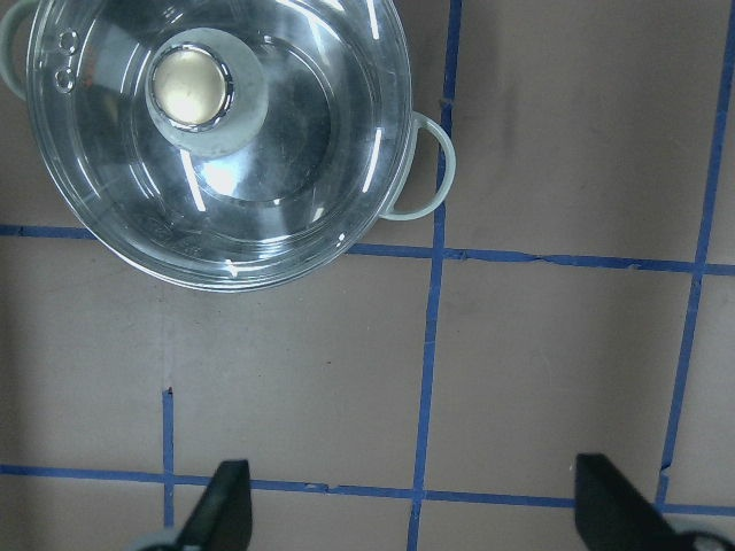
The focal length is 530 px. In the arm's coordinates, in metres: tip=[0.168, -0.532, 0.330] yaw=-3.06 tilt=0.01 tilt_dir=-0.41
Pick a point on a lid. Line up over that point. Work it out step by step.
Lid: at (225, 138)
Where the gripper would land: (389, 304)
Gap right in the image ≈ -0.091 m
Gap up in the image ≈ 0.122 m
Image right, in the arm's axes = (cos(yaw), sin(yaw)) = (cos(-3.06), sin(-3.06)) = (-0.997, -0.082)
Image up, in the arm's axes = (-sin(yaw), cos(yaw)) = (0.082, -0.997)
Move = gap right × image right + gap up × image up = -0.091 × (-0.997, -0.082) + 0.122 × (0.082, -0.997) = (0.101, -0.114) m
New position = tip + move = (0.168, -0.532) + (0.101, -0.114) = (0.269, -0.646) m
Distance to move = √(0.101² + (-0.114)²) = 0.152 m
Lined up before the move (within 0.02 m)? 0.152 ≥ 0.02, so no
